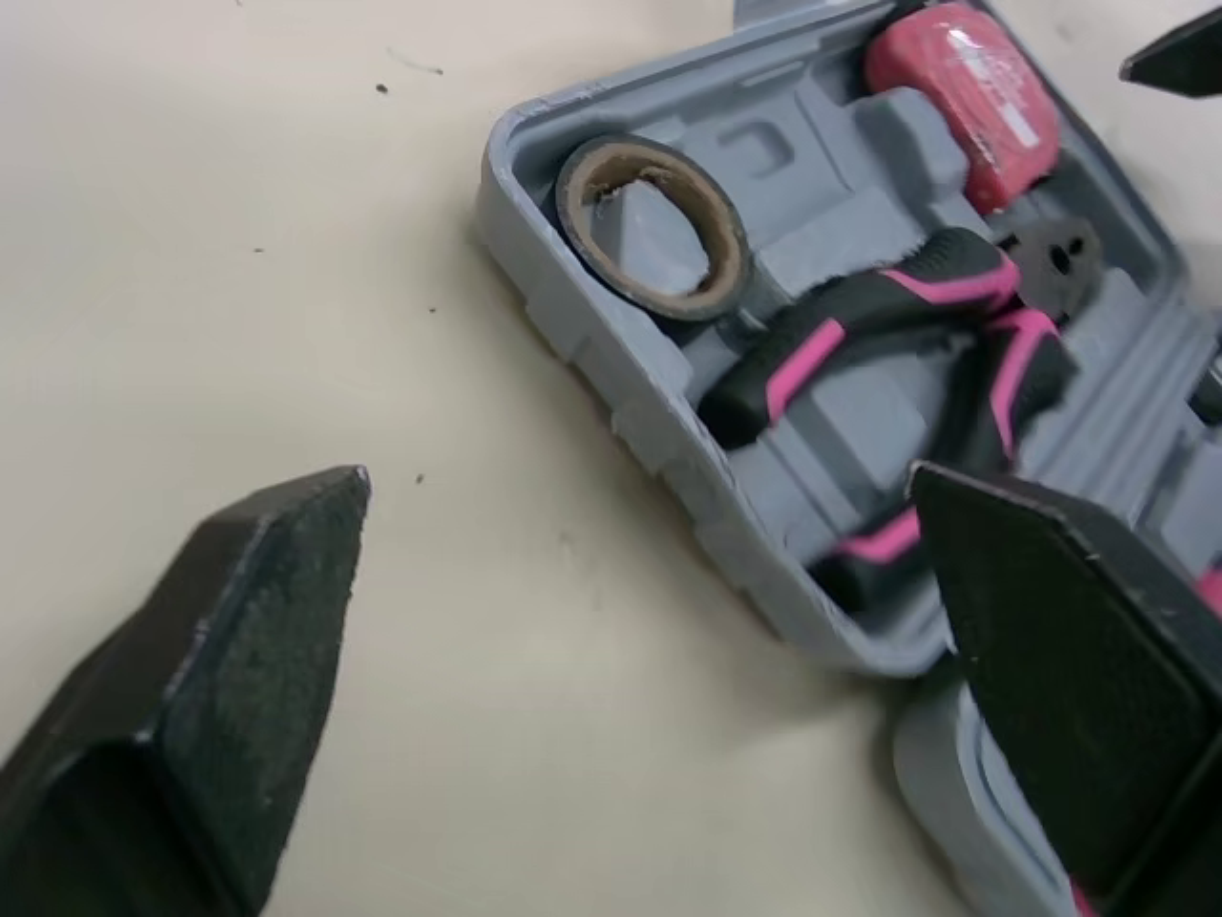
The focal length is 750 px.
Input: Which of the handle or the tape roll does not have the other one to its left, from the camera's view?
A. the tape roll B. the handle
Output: A. the tape roll
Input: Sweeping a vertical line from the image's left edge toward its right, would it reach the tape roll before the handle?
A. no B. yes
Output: B. yes
